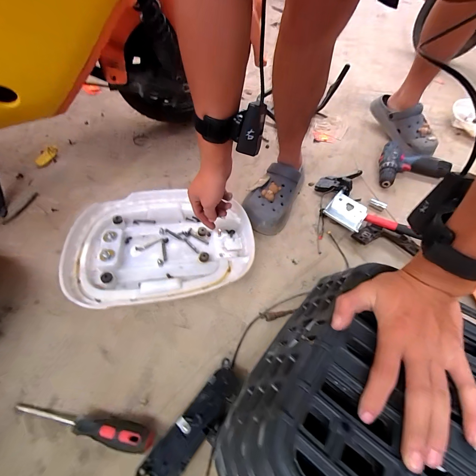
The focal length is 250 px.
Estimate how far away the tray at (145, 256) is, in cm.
53.5
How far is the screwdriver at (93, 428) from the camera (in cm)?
34.5
